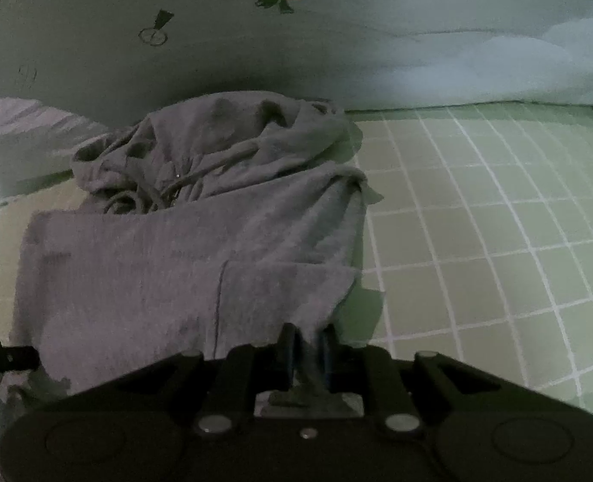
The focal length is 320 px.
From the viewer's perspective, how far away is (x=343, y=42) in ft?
0.74

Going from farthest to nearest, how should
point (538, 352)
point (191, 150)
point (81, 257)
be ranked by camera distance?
point (191, 150), point (81, 257), point (538, 352)

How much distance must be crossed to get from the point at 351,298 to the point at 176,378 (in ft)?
0.40

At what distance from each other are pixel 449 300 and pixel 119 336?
19.0 centimetres

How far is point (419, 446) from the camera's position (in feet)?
0.15

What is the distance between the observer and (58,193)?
0.35 meters

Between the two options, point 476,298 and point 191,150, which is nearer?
point 476,298

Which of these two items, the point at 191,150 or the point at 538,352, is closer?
the point at 538,352

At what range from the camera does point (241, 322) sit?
0.477 feet

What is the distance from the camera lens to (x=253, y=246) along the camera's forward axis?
0.18 metres

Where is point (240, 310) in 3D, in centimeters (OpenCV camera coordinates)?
(-2.7, 3.2, 14.8)

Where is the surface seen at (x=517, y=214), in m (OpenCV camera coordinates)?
(0.160, -0.021, 0.192)

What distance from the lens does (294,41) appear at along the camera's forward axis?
22.7 cm

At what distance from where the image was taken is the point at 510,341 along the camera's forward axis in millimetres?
140

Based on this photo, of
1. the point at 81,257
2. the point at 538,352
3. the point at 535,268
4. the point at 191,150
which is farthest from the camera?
the point at 191,150

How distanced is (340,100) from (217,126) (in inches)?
4.70

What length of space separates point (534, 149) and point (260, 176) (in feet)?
0.83

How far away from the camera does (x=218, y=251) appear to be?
0.19 metres

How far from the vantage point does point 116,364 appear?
0.14 m

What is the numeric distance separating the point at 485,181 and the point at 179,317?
23.2 cm

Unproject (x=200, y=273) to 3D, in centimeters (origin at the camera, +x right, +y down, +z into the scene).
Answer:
(-5.2, 1.7, 16.7)

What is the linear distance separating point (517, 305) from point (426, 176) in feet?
0.39

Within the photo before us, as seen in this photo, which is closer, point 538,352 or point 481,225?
point 538,352
